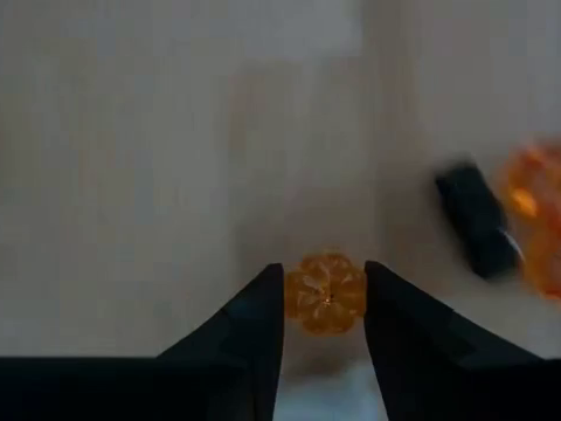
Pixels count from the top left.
- What's the 3D distance the spot at pixel x=70, y=372 to the spot at pixel x=213, y=180 in centimeters?
- 8.9 cm
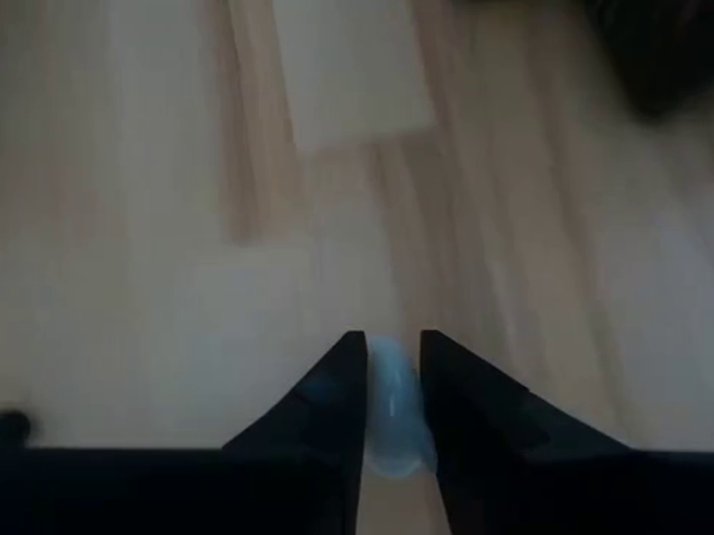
- What's the 3D distance the spot at pixel x=348, y=440 to the spot at pixel x=344, y=42 in centimeters?
- 12.2 cm
